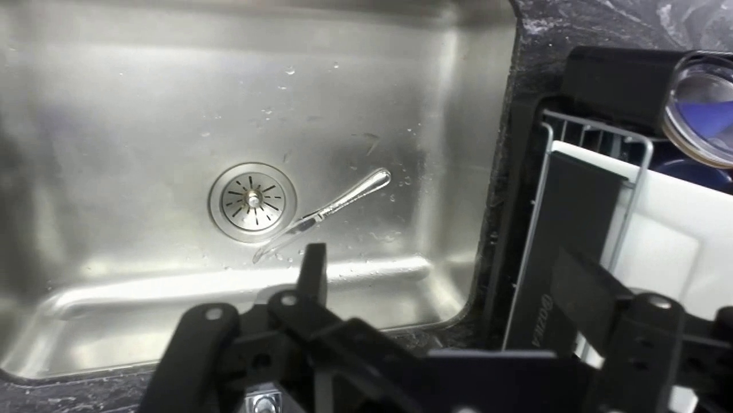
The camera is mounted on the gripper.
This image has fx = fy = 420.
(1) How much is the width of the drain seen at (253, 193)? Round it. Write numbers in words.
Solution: four inches
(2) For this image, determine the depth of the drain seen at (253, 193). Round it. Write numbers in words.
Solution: twenty-two inches
